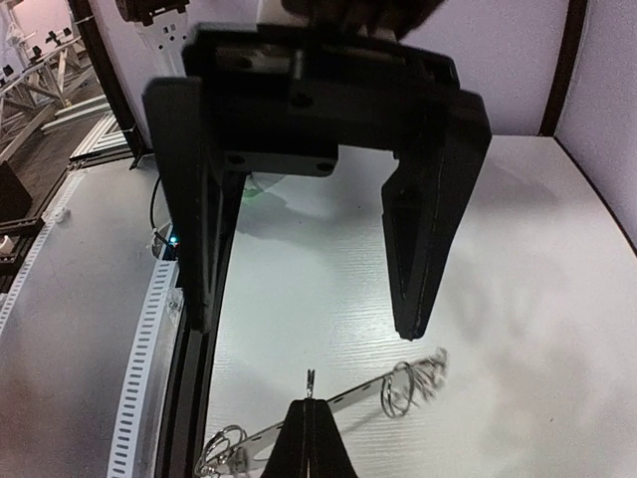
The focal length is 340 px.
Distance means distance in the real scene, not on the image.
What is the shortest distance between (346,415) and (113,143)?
87.6 cm

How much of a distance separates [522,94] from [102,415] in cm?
99.0

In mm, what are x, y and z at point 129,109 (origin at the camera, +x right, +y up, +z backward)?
(-413, 298, -670)

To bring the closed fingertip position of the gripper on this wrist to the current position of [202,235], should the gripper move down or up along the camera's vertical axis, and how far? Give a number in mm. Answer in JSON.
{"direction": "up", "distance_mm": 53}

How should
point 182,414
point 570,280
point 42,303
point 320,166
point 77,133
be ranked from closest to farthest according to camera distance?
point 320,166
point 182,414
point 570,280
point 42,303
point 77,133

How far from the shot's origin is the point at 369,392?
0.357m

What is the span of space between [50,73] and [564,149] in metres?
4.570

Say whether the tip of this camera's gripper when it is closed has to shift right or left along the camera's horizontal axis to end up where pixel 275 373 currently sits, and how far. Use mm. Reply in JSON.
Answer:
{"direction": "left", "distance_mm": 42}

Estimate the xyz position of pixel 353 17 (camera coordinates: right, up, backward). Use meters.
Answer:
(0.017, 0.084, -0.110)

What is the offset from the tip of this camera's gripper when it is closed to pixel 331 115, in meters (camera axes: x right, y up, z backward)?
(0.007, 0.092, -0.012)

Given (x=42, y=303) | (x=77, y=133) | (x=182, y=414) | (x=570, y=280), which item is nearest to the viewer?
(x=182, y=414)

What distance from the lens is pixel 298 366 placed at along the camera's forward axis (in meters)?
0.388

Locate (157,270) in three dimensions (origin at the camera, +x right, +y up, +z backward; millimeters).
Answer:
(-244, -50, -509)

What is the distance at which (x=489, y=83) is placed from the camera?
24.26 inches

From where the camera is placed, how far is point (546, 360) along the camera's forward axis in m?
0.341

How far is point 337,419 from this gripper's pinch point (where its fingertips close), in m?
0.289

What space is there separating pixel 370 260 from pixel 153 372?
338 millimetres

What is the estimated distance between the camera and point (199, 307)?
0.106 meters

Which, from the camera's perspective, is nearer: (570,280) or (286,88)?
(286,88)

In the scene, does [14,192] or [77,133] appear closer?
[14,192]

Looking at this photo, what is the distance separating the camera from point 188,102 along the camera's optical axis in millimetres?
87

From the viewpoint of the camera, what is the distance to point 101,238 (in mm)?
576

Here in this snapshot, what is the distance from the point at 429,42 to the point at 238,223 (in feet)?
1.644

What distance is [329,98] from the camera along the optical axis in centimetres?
9.9

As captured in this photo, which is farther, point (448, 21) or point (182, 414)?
point (448, 21)

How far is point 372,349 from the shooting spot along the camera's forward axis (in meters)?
0.392

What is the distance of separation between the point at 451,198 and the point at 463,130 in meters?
0.022
